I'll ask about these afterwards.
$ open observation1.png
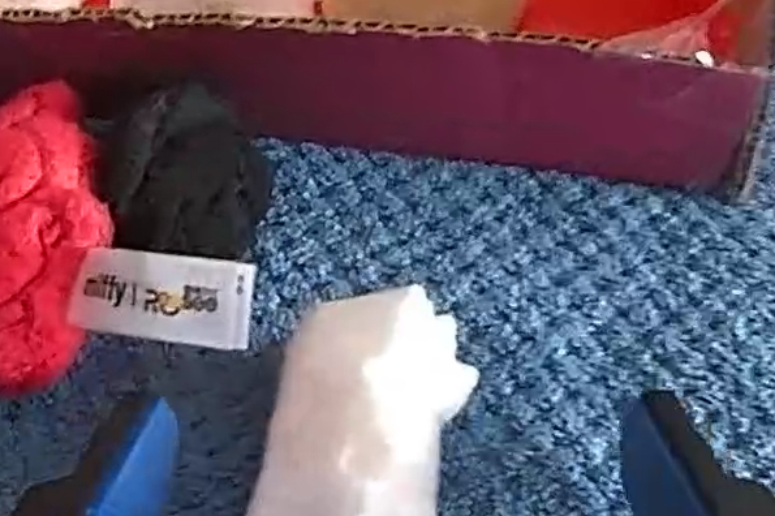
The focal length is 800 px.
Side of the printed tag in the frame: left.
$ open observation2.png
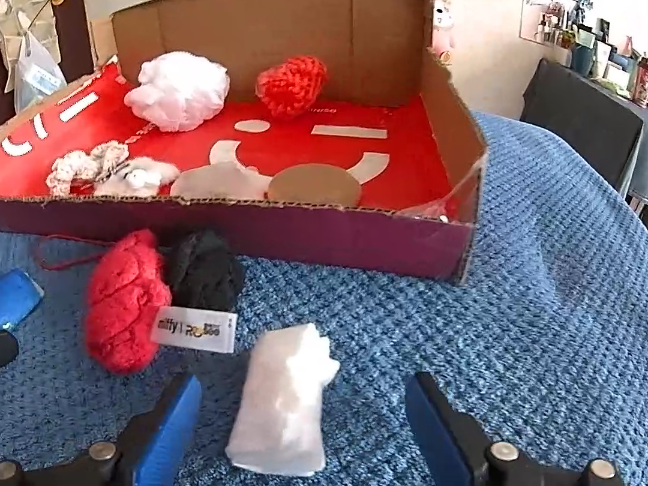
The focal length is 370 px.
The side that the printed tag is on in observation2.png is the left.
